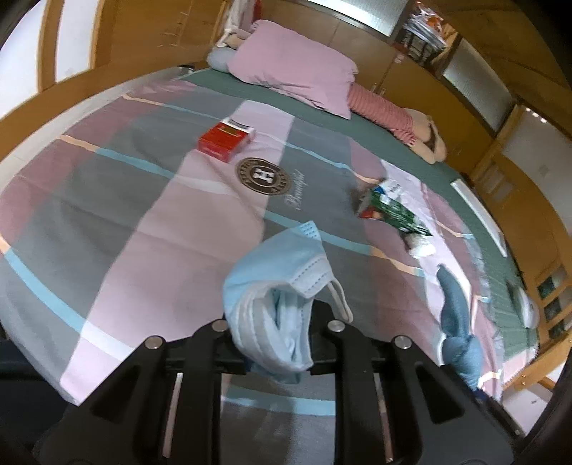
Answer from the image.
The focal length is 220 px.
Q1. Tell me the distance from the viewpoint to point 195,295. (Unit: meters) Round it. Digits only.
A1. 0.18

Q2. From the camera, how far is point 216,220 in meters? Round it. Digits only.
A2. 0.24

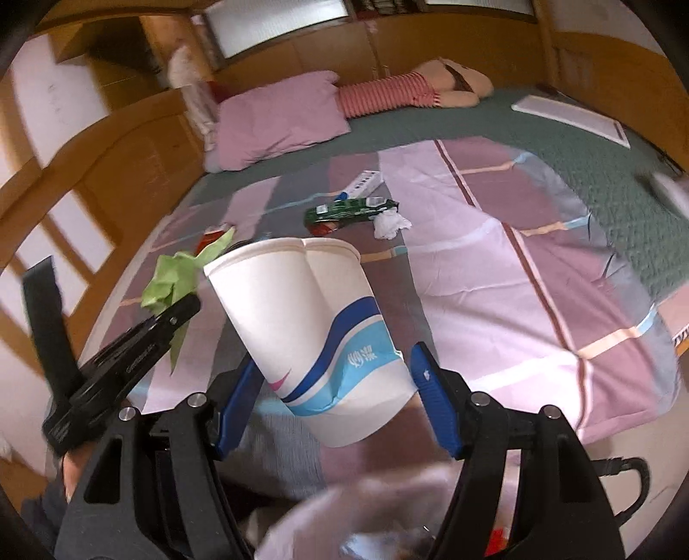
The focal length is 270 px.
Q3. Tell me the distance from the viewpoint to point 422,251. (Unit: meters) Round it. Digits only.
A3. 0.34

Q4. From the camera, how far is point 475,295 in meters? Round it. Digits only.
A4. 0.27

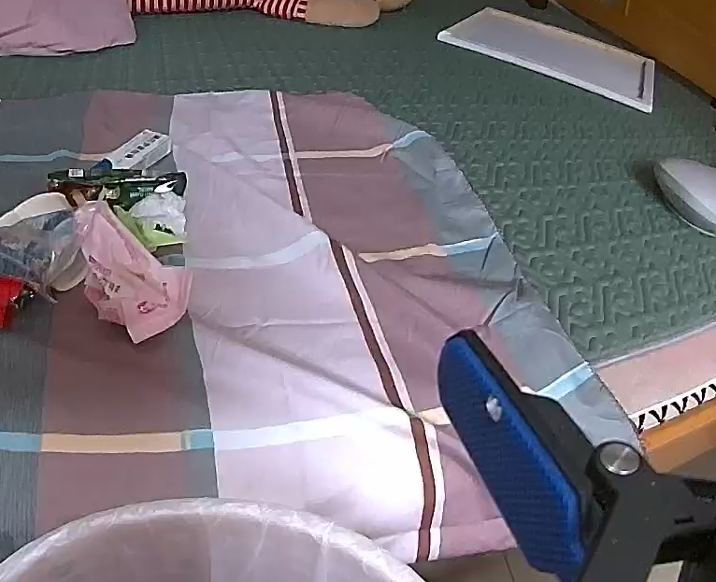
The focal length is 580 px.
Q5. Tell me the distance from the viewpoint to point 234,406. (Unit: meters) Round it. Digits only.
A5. 0.42

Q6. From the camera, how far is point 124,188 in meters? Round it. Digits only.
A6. 0.53

